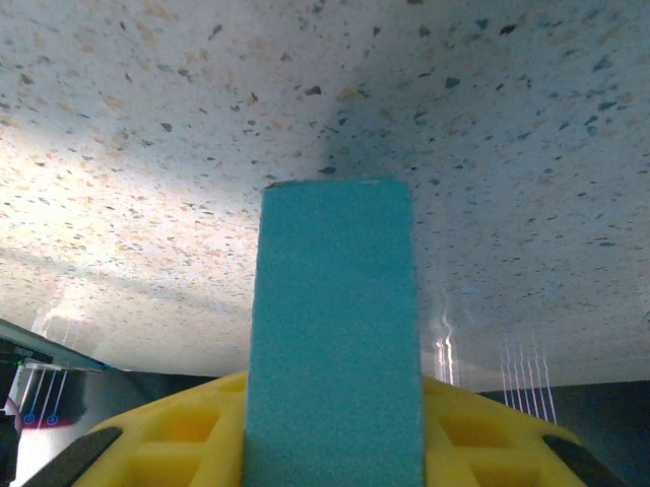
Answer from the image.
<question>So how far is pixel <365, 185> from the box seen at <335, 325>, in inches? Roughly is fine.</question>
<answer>1in</answer>
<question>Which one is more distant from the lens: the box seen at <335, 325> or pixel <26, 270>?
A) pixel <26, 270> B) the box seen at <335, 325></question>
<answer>A)</answer>
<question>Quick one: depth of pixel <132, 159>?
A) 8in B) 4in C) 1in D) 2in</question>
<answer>B)</answer>
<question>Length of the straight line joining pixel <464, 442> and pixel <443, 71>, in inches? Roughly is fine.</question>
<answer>3in</answer>
